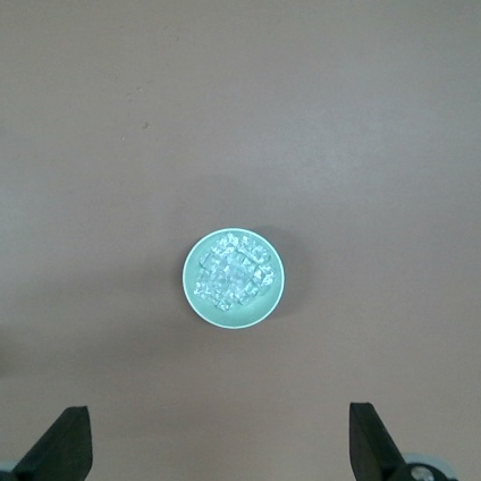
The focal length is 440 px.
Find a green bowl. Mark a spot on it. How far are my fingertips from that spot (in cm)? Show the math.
Where the fingertips would meet: pixel (220, 412), depth ≈ 16.4 cm
Green bowl: pixel (243, 315), depth ≈ 60.3 cm
Ahead = object depth − fingertip depth = 60.3 − 16.4 = 43.9 cm
Right of the fingertips ≈ 0.2 cm
Down from the fingertips ≈ 2.7 cm
Distance = √(ahead² + right² + down²) = √(43.9² + 0.2² + 2.7²) = 44.0 cm
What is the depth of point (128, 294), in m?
0.64
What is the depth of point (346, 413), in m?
0.65
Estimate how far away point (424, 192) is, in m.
0.61
